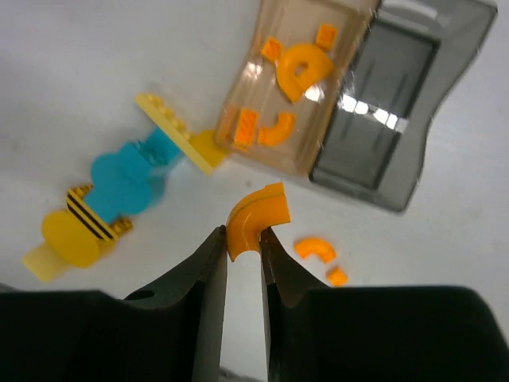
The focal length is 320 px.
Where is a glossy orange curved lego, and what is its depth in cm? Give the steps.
Location: (312, 246)
Endpoints: (294, 244), (335, 253)
Size in pixels = sqrt((335 - 294)**2 + (253 - 244)**2) = 42 px
Actual size ~ 4.2 cm
Depth = focal length * actual size / size in pixels = 320 * 4.2 / 42 = 32.0 cm
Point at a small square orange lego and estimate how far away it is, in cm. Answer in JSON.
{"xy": [328, 32], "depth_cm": 27.4}
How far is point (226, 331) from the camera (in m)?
0.343
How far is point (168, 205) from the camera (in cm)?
32.5
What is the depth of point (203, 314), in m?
0.074
